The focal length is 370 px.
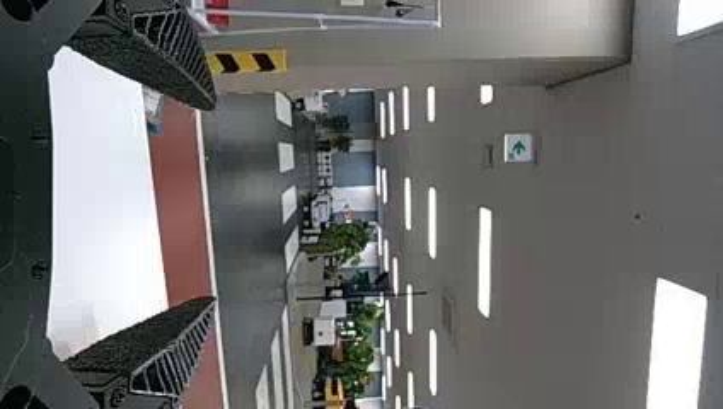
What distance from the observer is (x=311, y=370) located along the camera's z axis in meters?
8.992

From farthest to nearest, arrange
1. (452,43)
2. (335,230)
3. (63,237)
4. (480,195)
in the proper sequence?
(335,230), (480,195), (452,43), (63,237)

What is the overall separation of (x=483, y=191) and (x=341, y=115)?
7610 mm

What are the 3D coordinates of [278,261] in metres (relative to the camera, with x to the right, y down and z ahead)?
(-1.344, 0.952, 5.994)

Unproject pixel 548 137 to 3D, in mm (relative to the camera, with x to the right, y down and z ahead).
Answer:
(1451, -513, 2860)

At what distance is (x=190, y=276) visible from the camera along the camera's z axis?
2.616m

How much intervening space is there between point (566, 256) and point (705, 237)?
3.527ft

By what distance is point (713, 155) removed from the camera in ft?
5.209

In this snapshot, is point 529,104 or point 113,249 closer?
point 113,249

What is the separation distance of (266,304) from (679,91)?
461.8 cm

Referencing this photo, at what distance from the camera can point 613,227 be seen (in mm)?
2214

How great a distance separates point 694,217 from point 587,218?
0.759 metres

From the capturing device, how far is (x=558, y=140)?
8.944 feet

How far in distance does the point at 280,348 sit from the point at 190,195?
12.307 ft

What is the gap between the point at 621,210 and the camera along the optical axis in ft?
7.009

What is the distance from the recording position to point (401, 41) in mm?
1941

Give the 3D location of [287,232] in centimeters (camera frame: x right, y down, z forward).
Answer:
(-137.7, 55.0, 685.0)

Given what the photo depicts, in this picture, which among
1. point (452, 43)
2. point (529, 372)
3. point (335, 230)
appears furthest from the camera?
point (335, 230)

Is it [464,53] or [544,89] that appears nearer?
[464,53]

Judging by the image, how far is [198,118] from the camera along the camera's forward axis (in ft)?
9.468

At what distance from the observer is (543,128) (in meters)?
2.927

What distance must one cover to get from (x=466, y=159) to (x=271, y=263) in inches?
123.46

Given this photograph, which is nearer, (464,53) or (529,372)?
(464,53)
